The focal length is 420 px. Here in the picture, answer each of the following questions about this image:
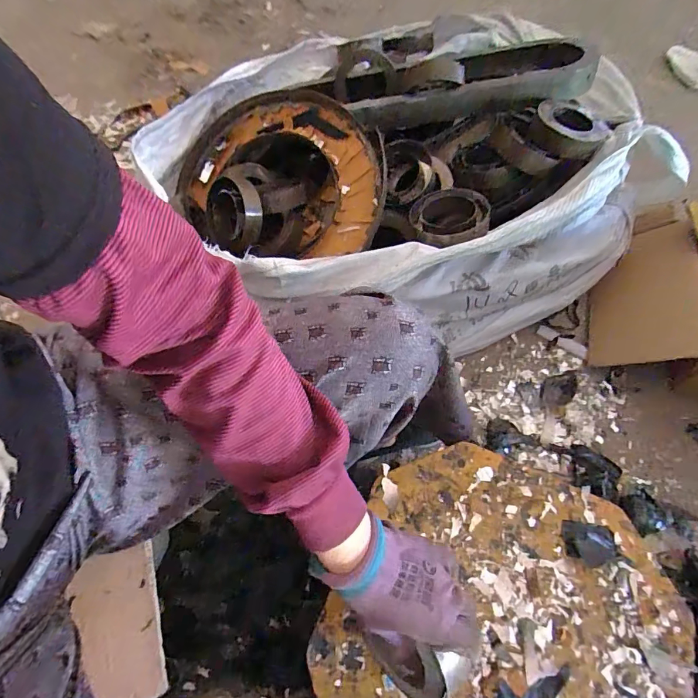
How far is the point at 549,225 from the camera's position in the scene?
0.623m

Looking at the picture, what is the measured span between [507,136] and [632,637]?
0.690 m

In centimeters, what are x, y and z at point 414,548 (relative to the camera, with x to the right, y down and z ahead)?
(5.4, 16.4, 34.5)

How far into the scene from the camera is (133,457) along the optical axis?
359 millimetres

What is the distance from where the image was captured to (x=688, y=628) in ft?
1.453

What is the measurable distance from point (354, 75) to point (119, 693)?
0.986 metres

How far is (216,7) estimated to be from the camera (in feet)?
5.172

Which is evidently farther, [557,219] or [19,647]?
[557,219]

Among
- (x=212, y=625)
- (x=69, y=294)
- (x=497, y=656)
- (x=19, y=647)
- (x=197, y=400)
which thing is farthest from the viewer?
(x=212, y=625)

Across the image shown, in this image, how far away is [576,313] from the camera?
0.941m

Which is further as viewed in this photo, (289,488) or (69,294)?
(289,488)

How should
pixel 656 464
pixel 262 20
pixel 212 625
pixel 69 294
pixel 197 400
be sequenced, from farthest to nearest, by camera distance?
pixel 262 20 > pixel 656 464 > pixel 212 625 > pixel 197 400 > pixel 69 294

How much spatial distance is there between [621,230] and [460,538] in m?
0.706

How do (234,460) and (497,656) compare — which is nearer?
(234,460)

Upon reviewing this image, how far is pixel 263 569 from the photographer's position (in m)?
0.653

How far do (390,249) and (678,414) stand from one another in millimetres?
694

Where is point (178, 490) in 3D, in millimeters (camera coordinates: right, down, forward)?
(-163, 135, 400)

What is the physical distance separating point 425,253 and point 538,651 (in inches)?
18.54

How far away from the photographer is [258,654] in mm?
611

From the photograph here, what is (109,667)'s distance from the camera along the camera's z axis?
0.405 metres

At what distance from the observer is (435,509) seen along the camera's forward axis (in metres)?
0.488

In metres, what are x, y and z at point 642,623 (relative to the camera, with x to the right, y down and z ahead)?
(0.309, 0.289, 0.441)

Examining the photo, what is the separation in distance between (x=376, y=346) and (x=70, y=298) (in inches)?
8.12
